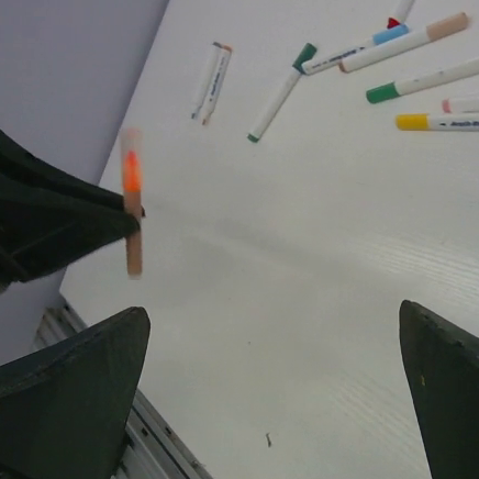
Input: my fingertips and the orange-ended pen near (133, 198), less than 8 centimeters apart? Return a boolean.
Output: false
